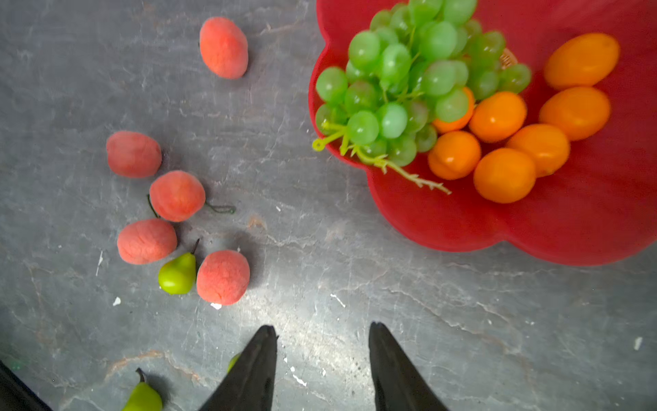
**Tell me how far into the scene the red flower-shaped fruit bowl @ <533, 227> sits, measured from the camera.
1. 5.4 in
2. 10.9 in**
1.

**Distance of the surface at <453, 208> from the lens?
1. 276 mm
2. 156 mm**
2.

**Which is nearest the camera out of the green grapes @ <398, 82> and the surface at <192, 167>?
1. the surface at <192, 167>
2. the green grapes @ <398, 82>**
2.

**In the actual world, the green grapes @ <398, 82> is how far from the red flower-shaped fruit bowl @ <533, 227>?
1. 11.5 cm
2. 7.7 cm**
1.

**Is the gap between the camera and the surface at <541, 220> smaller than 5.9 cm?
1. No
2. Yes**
1.

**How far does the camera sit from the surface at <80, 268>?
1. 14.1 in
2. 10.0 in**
2.

